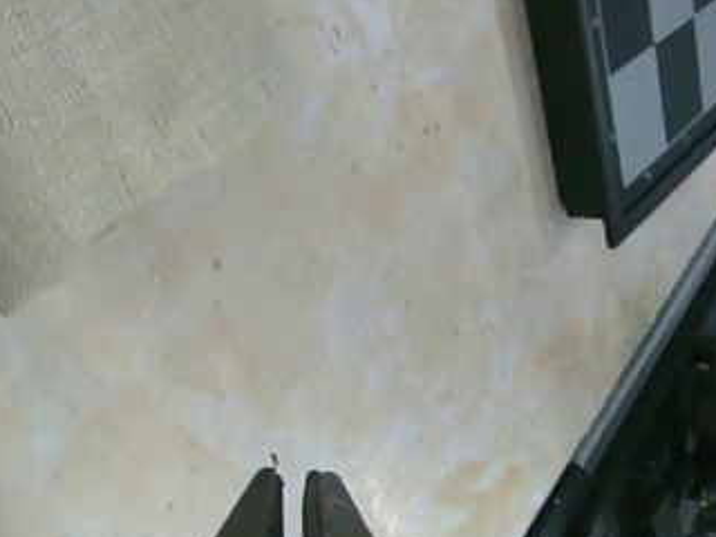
> What's the distance from my viewpoint to the surface at x=52, y=79?
5.9 inches
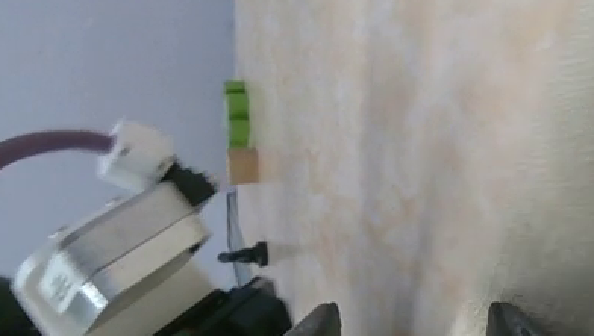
> What's the distance from my viewpoint to the surface at x=312, y=208?
16.1 inches
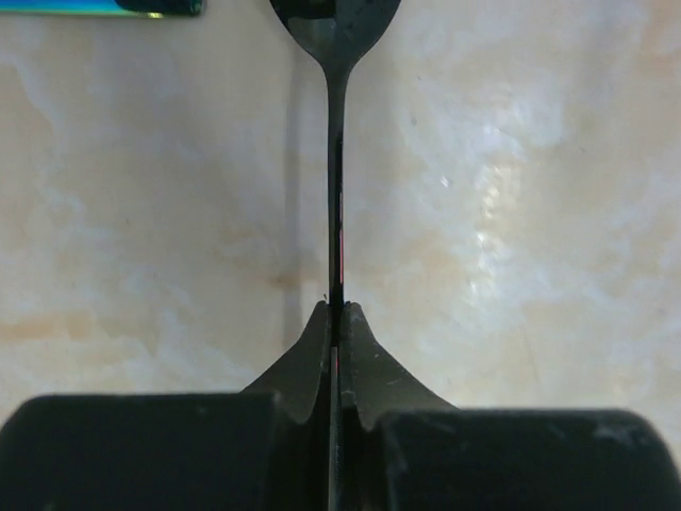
> What's the distance from my viewpoint to the surface at x=98, y=115?
5.3 inches
